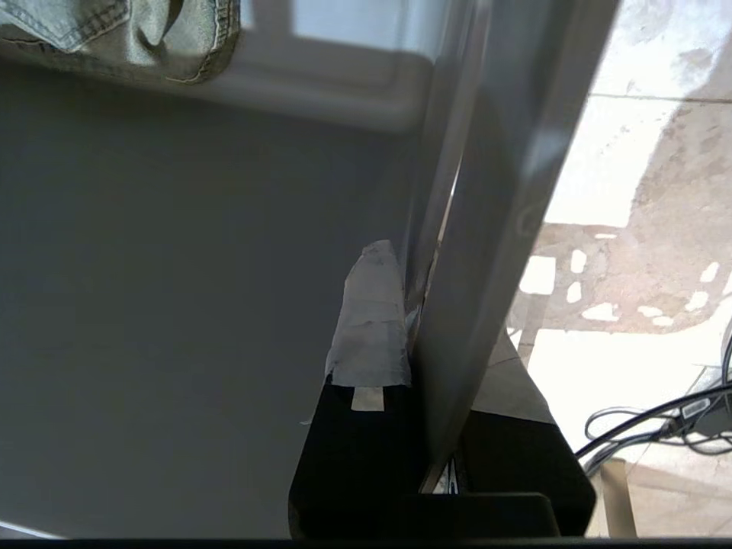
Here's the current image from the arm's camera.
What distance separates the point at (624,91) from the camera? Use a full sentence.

The depth of the point at (624,91) is 41.1 cm.

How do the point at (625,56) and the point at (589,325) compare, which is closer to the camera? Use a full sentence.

Comparing how far the point at (625,56) and the point at (589,325) are from the camera, the nearer is the point at (625,56).

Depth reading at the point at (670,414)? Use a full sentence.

The estimated depth of the point at (670,414) from the camera is 68.9 cm.

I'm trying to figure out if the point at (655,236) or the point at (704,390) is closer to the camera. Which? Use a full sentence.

Between the point at (704,390) and the point at (655,236), the nearer to the camera turns out to be the point at (655,236).

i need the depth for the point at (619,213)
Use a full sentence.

In this image, the depth of the point at (619,213) is roughly 49.2 cm.

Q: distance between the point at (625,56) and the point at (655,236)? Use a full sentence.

The vector from the point at (625,56) to the point at (655,236) has a length of 19.8 cm.

